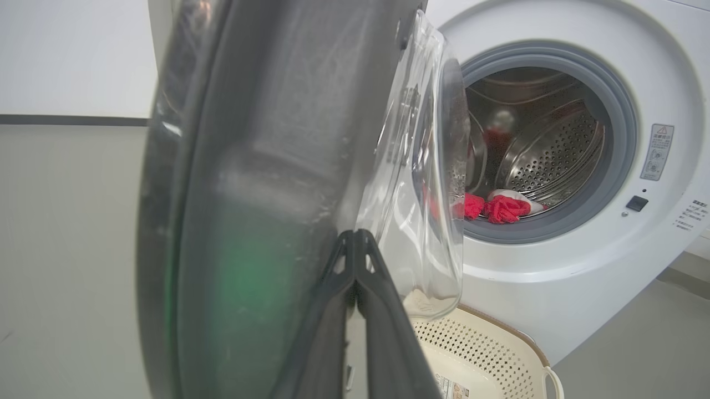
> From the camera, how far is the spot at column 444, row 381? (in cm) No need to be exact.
61 cm
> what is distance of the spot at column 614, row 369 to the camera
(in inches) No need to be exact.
28 in
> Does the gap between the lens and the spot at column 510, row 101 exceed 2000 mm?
no
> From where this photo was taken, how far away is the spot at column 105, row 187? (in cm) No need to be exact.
98 cm
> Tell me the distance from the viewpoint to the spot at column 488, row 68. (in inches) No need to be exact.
16 in
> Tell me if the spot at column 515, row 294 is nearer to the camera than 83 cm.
yes
